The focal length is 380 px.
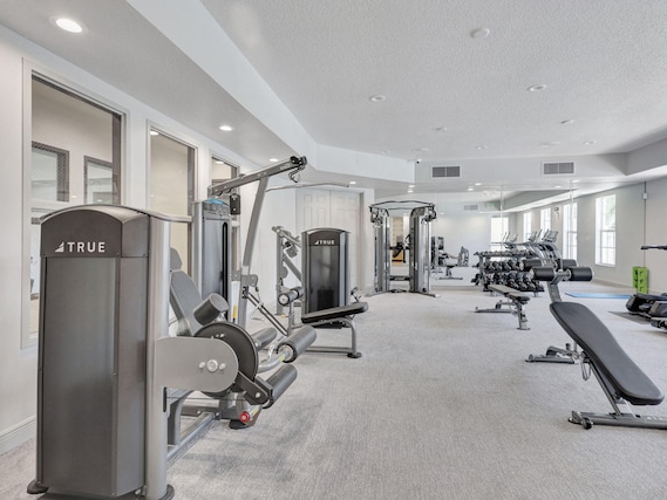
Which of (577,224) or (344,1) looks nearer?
(344,1)

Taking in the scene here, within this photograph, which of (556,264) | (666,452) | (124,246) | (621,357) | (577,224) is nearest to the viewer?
(124,246)

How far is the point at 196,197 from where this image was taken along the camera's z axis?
4.34 m

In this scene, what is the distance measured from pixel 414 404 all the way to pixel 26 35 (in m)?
3.35

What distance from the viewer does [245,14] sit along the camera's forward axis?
2736 mm

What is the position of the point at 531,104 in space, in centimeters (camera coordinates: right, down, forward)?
(245, -179, 456)

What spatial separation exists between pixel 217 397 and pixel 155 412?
577mm

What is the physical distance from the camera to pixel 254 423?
2.30 m

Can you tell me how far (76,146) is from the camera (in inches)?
111

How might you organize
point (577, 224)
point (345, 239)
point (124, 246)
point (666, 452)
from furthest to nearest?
point (577, 224), point (345, 239), point (666, 452), point (124, 246)

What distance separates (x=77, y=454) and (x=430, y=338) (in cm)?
353

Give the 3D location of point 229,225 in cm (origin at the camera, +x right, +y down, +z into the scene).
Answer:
(-81, -19, 297)

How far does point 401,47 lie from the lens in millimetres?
3208

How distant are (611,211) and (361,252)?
5911 millimetres

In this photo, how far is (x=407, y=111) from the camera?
4844 mm

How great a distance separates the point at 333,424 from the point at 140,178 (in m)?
2.58

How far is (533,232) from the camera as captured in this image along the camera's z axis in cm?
913

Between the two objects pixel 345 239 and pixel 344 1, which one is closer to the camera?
pixel 344 1

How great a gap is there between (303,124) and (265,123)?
1566mm

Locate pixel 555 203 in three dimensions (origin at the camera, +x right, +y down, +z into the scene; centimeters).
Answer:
(554, -117, 920)

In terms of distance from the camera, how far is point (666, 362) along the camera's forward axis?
338 cm

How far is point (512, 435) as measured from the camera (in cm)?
215

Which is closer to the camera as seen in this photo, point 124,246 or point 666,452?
point 124,246
